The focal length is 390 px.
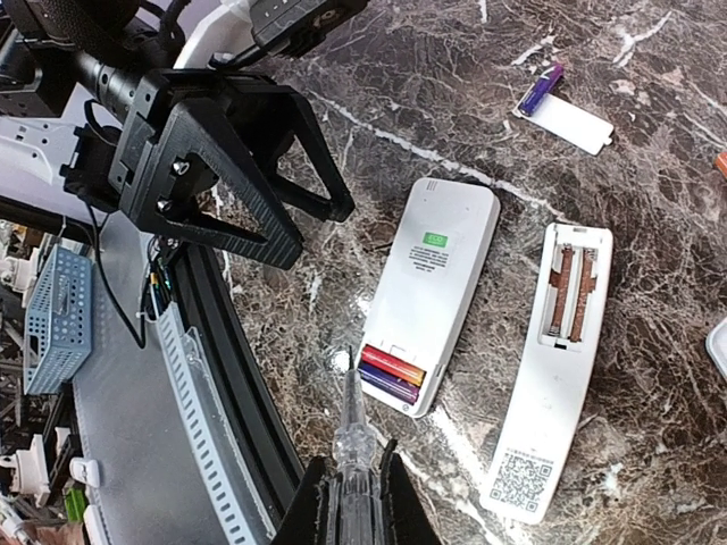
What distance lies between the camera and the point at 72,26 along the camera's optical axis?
0.129 m

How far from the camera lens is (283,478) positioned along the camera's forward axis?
0.263 metres

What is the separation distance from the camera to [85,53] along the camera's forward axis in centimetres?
16.6

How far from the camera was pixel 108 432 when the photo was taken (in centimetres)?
46.1

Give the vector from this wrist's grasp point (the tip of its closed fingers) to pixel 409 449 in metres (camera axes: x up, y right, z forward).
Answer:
(-0.053, 0.034, 0.121)

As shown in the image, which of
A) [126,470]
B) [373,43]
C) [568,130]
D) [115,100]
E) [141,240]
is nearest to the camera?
[115,100]

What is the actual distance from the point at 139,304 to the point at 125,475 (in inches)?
9.22

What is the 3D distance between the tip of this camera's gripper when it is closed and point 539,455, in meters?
0.112

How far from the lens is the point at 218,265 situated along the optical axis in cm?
36.7

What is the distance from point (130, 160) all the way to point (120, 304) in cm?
42.8

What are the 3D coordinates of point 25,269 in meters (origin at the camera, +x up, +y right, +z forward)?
(0.012, -1.045, 0.939)

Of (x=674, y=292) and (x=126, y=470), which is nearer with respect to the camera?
(x=674, y=292)

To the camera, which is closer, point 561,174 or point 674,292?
point 674,292

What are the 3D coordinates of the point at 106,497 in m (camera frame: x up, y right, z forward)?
(-0.343, -0.377, 0.444)

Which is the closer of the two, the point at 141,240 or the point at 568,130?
the point at 568,130

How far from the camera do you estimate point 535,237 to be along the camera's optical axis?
0.656 feet

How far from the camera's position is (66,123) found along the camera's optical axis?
31.7 centimetres

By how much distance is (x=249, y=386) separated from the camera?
30.5 centimetres

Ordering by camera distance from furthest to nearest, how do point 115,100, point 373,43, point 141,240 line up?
1. point 141,240
2. point 373,43
3. point 115,100

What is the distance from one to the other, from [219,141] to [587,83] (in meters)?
0.217

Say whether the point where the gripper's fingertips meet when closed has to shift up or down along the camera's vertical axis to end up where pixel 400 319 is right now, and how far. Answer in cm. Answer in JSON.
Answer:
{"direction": "up", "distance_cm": 2.5}

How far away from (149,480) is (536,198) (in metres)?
0.481

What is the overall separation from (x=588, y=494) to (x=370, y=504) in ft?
0.514

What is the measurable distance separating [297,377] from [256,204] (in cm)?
16.4

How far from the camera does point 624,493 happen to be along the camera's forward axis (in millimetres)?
140

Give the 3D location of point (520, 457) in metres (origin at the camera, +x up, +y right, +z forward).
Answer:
(-0.087, 0.080, 0.160)

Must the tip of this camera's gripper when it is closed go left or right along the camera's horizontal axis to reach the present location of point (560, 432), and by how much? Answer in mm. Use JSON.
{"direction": "right", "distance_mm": 95}
